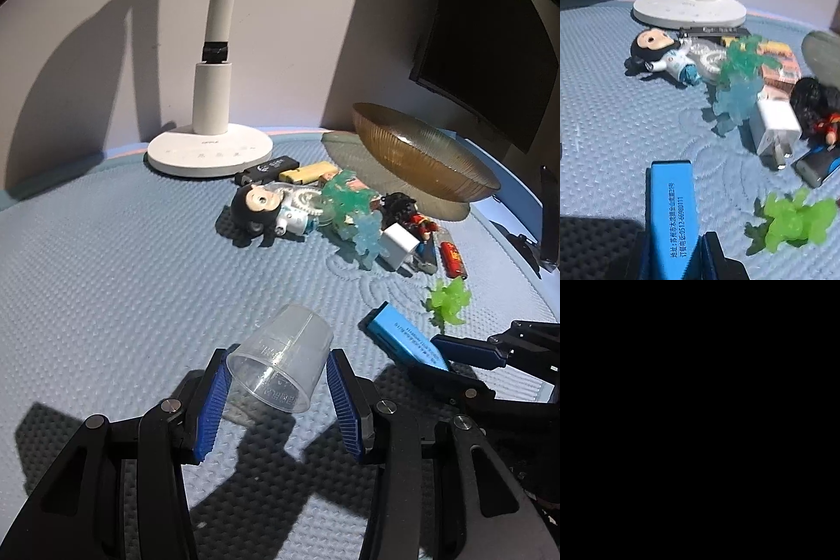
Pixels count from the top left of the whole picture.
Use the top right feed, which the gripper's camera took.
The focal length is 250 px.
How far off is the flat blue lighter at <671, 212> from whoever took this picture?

About 4.7 inches

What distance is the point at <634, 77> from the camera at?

About 8.2 inches

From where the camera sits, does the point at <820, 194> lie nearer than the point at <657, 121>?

Yes

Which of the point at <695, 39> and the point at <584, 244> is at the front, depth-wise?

The point at <584, 244>

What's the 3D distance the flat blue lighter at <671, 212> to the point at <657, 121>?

About 3.0 inches

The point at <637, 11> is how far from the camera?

About 11.1 inches

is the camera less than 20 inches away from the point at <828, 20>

Yes

